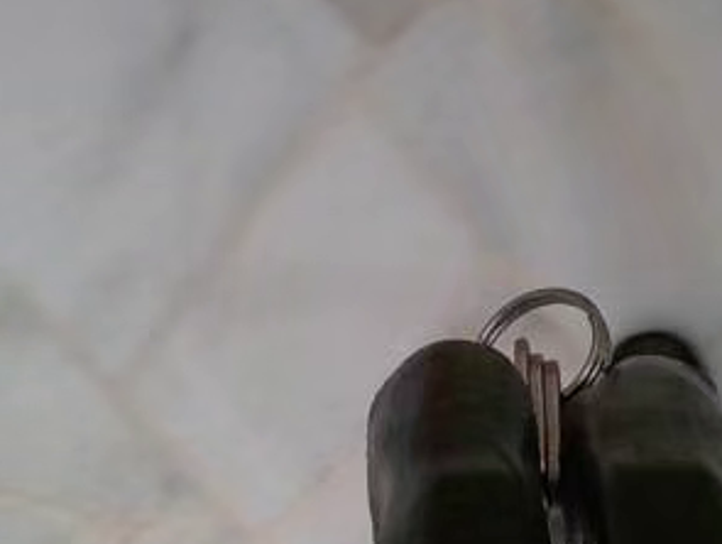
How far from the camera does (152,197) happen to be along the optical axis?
692mm

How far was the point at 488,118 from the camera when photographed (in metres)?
0.642

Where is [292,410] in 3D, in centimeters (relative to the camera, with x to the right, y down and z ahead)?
(-4.6, 9.5, 67.2)

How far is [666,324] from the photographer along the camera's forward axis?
619 millimetres

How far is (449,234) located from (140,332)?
0.224 meters

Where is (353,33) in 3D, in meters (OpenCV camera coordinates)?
(-0.004, -0.153, 0.659)

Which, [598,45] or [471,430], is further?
[598,45]

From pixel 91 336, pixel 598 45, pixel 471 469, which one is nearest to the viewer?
pixel 471 469

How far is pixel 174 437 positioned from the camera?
0.692m

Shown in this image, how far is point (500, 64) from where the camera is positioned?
639mm

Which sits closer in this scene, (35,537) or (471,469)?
(471,469)

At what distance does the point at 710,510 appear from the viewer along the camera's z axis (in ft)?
0.220

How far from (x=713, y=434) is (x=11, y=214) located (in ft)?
2.276

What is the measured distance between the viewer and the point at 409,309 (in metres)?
0.653

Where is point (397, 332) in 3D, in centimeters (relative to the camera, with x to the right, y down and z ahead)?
(2.4, 4.1, 65.5)

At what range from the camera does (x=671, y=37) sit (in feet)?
2.011

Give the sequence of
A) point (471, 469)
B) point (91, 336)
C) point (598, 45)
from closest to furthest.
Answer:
point (471, 469)
point (598, 45)
point (91, 336)

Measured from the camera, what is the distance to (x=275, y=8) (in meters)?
0.671

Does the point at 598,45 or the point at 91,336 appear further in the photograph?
the point at 91,336

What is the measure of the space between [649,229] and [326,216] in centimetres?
21.1

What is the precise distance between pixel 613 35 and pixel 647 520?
1.953 feet

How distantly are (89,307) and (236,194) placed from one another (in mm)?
132

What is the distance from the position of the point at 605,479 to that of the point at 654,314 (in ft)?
1.878
